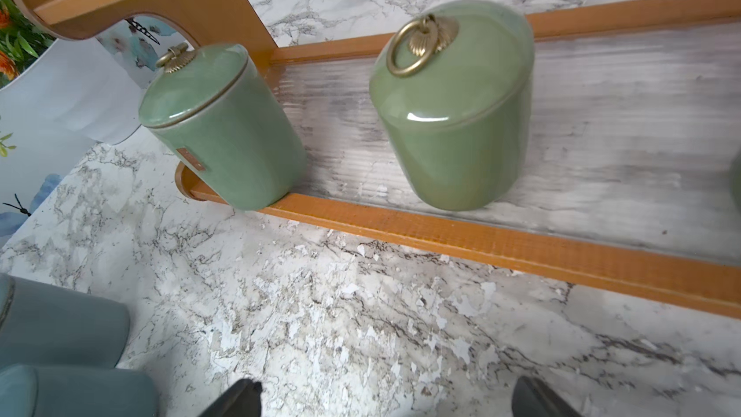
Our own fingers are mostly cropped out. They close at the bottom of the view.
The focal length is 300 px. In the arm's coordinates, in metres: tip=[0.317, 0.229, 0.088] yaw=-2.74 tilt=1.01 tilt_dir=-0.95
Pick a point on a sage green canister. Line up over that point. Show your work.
Sage green canister: pixel (452, 74)
Spot straight below the gripper: (429, 402)
Error right in the image ≈ 0.037 m
Error up in the image ≈ 0.105 m
Image right, in the arm's axes = (cos(yaw), sin(yaw)) = (cos(-2.74), sin(-2.74)) = (-0.920, -0.391)
Image up, in the arm's axes = (-sin(yaw), cos(yaw)) = (0.391, -0.920)
Move = error right × image right + error up × image up = 0.037 × (-0.920, -0.391) + 0.105 × (0.391, -0.920) = (0.007, -0.111) m
New position = tip + move = (0.317, 0.229) + (0.007, -0.111) = (0.324, 0.118) m
Distance to move = √(0.007² + (-0.111)²) = 0.111 m
Lined up already (within 0.02 m)? 0.111 ≥ 0.02, so no
